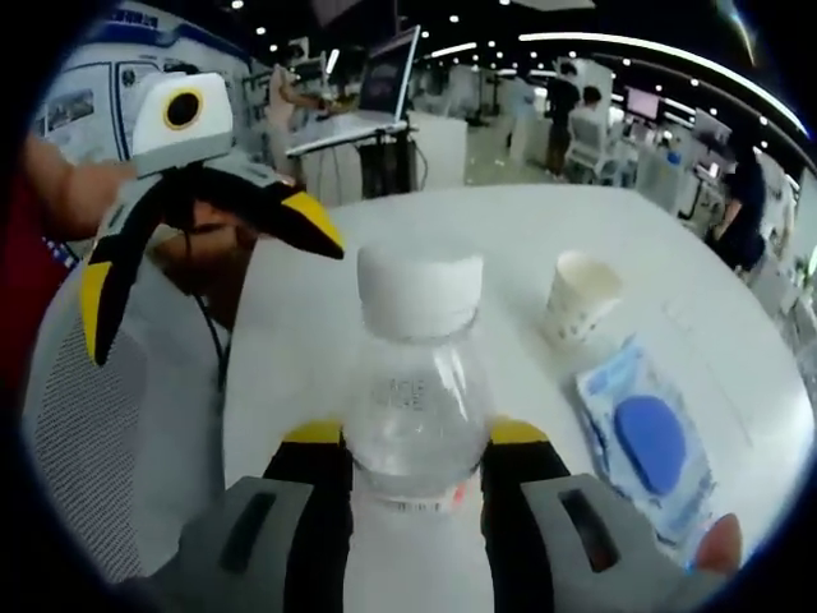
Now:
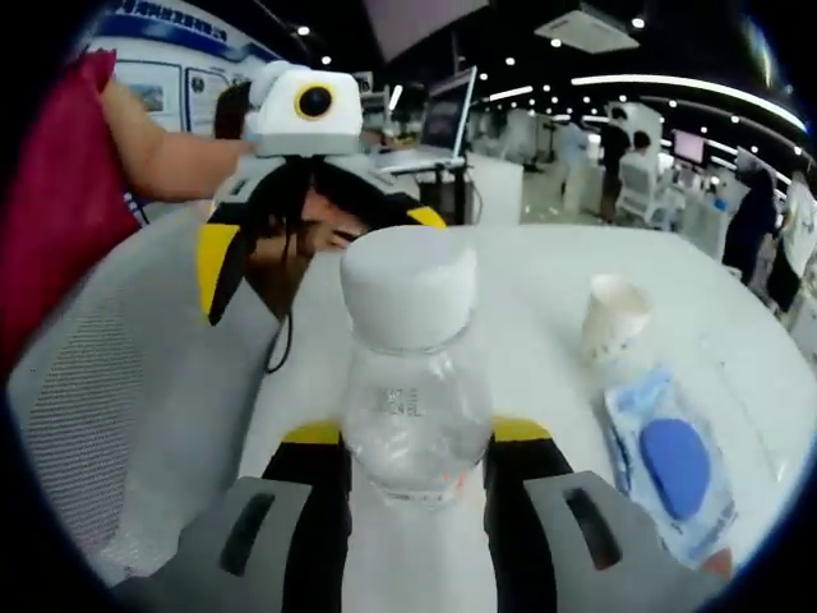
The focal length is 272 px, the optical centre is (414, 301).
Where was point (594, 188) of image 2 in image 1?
[540, 139]
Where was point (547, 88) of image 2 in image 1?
[492, 44]
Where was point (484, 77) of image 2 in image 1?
[426, 34]
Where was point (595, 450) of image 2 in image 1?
[571, 435]
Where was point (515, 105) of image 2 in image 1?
[457, 61]
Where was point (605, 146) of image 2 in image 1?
[552, 99]
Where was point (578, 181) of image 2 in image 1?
[525, 133]
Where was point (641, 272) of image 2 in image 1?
[600, 233]
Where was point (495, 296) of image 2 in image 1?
hidden
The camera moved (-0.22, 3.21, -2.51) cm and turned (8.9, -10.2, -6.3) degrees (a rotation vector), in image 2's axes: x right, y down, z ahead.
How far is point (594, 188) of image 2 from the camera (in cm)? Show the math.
Same point in image 1: (540, 139)
Lens distortion: too large to triangulate
Depth by eye ≈ 289.2 cm
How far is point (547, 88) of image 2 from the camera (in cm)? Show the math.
Same point in image 1: (492, 44)
Lens distortion: too large to triangulate
Depth by eye ≈ 327.0 cm
